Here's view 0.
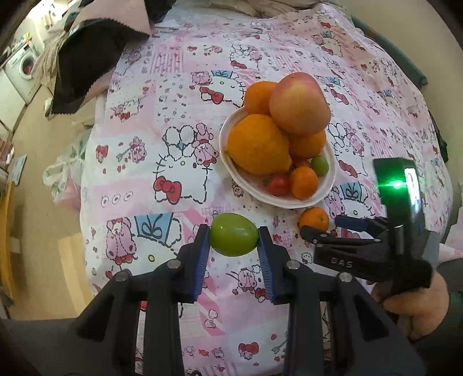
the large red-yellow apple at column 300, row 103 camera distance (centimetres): 16.9
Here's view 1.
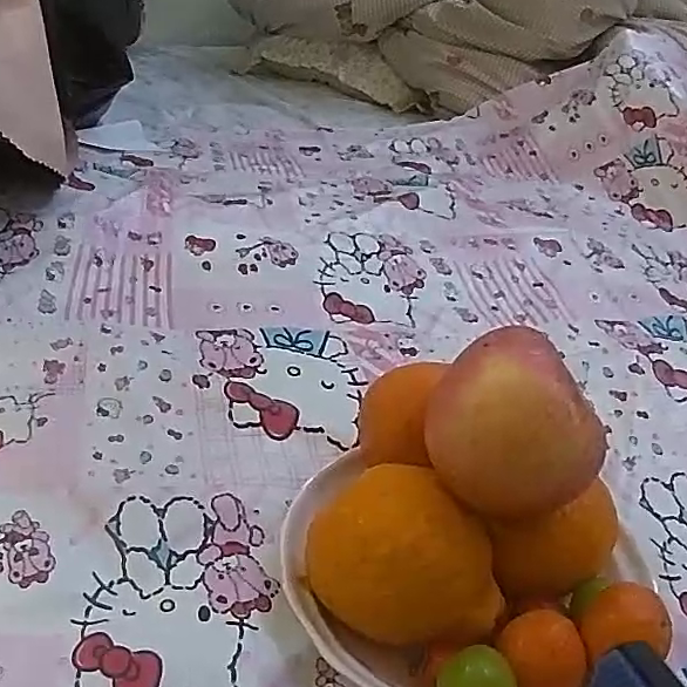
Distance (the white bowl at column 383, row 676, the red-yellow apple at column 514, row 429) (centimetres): 12.4
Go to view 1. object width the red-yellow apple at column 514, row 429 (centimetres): 7.1
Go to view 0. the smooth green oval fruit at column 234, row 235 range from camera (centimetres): 10.7
